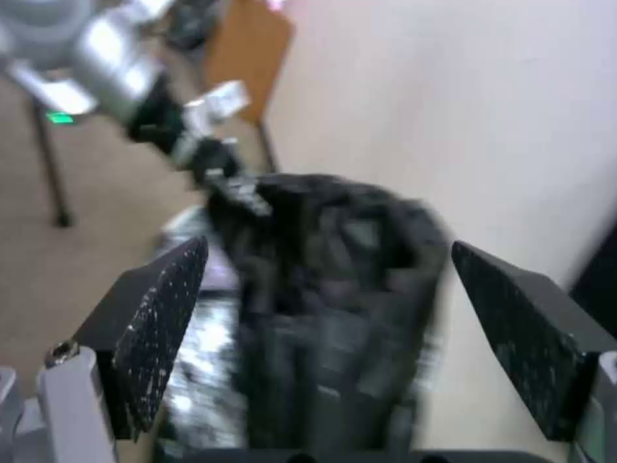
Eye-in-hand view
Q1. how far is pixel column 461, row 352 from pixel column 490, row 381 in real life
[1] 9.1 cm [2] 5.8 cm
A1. [2] 5.8 cm

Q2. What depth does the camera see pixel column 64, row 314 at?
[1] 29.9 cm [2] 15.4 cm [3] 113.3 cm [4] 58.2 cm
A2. [4] 58.2 cm

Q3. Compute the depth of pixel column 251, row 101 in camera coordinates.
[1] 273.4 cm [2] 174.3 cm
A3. [2] 174.3 cm

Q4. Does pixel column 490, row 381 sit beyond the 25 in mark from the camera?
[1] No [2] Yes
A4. [1] No

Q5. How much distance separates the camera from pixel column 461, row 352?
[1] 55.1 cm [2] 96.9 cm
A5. [1] 55.1 cm

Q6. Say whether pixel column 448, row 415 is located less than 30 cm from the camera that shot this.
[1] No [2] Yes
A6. [1] No

